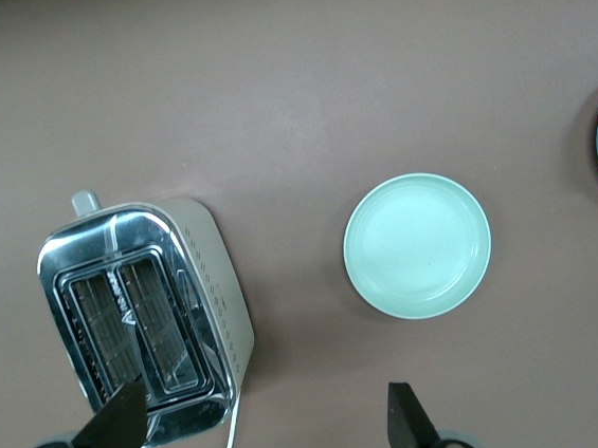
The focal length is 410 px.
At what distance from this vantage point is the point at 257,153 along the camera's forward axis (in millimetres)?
564

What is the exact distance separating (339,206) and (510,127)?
254mm

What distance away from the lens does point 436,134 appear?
560 mm

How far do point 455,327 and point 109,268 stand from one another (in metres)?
0.464

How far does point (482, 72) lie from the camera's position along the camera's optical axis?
551 mm

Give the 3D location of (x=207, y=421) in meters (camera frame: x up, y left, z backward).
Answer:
(-0.203, 0.094, -0.413)

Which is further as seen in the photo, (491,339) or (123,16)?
(491,339)

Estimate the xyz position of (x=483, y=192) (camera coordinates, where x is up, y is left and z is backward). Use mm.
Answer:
(43, -254, -567)

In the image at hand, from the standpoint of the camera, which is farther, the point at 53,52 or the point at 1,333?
the point at 1,333

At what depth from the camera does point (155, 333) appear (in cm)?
41.4

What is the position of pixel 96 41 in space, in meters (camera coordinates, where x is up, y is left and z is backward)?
(0.245, 0.272, -0.551)

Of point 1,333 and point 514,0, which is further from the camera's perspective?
point 1,333

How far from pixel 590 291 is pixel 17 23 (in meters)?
0.871

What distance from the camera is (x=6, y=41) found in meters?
0.552

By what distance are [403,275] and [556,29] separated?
14.99 inches

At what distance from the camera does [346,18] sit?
54.6cm

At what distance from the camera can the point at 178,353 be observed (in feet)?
1.380

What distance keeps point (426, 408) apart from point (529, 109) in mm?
447

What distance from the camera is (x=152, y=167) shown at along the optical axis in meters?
0.567

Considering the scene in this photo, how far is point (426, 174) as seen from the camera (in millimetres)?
547

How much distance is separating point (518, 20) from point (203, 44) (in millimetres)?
415
